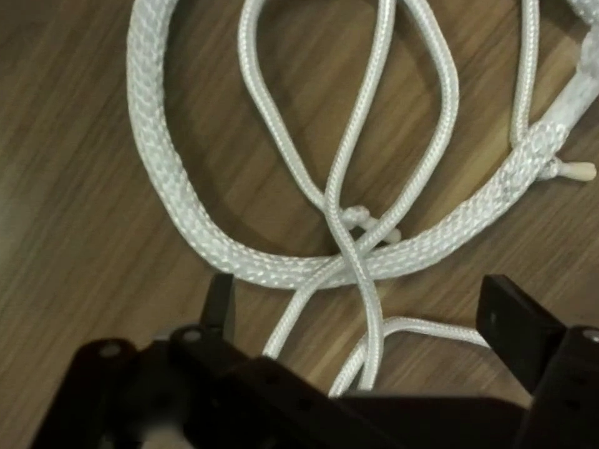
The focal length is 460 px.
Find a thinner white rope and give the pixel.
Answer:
(361,106)

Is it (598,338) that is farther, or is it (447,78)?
(447,78)

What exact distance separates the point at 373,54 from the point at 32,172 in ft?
0.47

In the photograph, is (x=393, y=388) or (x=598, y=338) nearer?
(x=598, y=338)

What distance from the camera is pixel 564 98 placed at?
0.19 m

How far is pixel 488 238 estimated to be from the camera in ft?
0.71

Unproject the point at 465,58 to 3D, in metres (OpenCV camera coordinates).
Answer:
(0.069, -0.069, 0.195)

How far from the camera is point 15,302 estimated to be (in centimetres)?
19.0

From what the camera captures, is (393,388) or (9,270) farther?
(393,388)

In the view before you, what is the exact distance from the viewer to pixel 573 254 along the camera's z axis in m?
0.23

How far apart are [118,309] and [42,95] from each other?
0.307ft

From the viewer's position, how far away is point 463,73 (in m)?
0.20

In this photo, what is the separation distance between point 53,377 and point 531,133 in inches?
9.17

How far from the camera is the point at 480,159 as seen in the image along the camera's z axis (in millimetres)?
207

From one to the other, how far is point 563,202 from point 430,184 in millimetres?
65

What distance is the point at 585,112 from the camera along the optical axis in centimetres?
20.9

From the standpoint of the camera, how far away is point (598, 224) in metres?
0.22

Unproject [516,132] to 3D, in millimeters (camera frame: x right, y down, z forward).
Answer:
(92, -39, 201)
